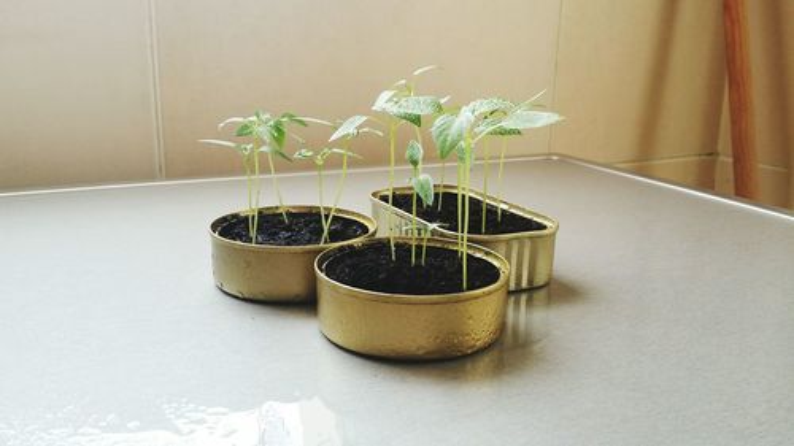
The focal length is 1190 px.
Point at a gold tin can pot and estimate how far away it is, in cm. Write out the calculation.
Pixel: (412, 313)
Edge pixels: (318, 311), (504, 315)
Size in the image = √((504 − 318)² + (315 − 311)²) = 186 px
True size ≈ 8.3 cm
Distance from the camera = focal length × true size ÷ size in the image = 1190 × 8.3 ÷ 186 = 53.1 cm
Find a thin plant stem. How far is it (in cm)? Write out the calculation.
Pixel: (466, 211)
Edge pixels: (466, 289), (467, 137)
Size in the image = √((467 − 466)² + (289 − 137)²) = 152 px
True size ≈ 7.3 cm
Distance from the camera = focal length × true size ÷ size in the image = 1190 × 7.3 ÷ 152 = 57.2 cm
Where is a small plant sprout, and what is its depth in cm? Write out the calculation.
Pixel: (470, 135)
Edge pixels: (462, 286), (501, 99)
Size in the image = √((501 − 462)² + (286 − 99)²) = 191 px
True size ≈ 8.8 cm
Distance from the camera = focal length × true size ÷ size in the image = 1190 × 8.8 ÷ 191 = 54.8 cm
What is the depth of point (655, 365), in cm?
53.7
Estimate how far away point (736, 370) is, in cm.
53.5
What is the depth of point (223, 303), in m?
0.60
